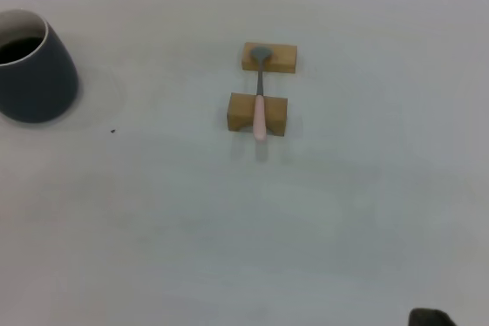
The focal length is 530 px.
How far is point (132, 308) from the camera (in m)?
0.40
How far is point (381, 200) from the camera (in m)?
0.45
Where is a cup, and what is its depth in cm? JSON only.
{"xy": [34, 83], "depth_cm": 44.1}
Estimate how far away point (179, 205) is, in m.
0.45
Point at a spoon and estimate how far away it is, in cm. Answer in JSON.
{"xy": [259, 110], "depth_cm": 46.2}
